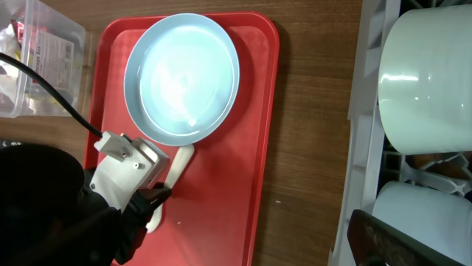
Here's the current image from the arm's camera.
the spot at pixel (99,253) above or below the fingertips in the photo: Below
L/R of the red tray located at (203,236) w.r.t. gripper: Left
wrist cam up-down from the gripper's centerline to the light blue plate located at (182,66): 1.3 cm up
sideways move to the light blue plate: 7.6 cm left
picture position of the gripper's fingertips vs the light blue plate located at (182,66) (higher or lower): Lower
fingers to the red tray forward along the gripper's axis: 17.0 cm
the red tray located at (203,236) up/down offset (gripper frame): 19.7 cm down
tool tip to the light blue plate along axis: 28.4 cm
